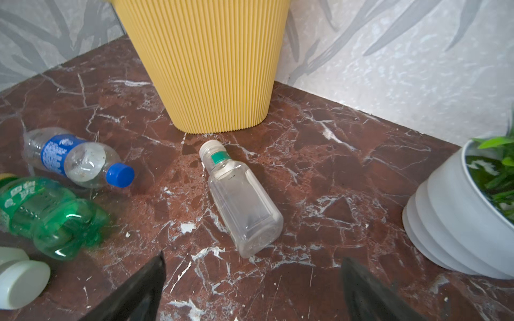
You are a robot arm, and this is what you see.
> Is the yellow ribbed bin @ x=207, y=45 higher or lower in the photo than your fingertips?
higher
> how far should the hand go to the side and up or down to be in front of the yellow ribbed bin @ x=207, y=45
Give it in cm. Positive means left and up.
[4.8, 10.7]
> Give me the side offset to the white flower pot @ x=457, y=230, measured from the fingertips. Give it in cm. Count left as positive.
-20.7
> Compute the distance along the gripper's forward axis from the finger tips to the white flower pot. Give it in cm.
6.7
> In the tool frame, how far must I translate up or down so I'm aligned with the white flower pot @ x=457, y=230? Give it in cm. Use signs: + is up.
-4.9
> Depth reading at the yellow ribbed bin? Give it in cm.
21.7
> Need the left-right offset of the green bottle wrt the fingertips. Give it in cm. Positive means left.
22.0
